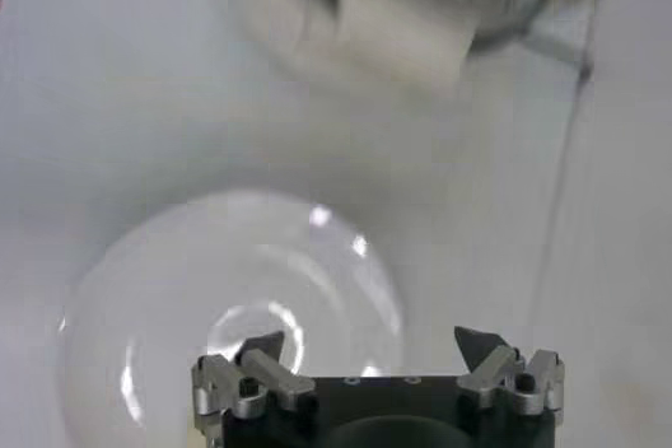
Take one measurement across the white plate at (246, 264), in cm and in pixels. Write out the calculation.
Real span ~ 29.6 cm
Edges: (61, 384), (372, 251)
Span in the image = sqrt((372 - 61)**2 + (384 - 251)**2) = 338 px
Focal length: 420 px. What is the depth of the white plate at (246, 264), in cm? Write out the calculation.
Depth = focal length * real span / span in the image = 420 * 29.6 / 338 = 36.8 cm
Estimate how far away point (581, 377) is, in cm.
48.5
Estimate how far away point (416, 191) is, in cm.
46.5
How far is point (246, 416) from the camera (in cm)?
14.6
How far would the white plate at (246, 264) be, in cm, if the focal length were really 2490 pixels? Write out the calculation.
Depth = focal length * real span / span in the image = 2490 * 29.6 / 338 = 218.1 cm
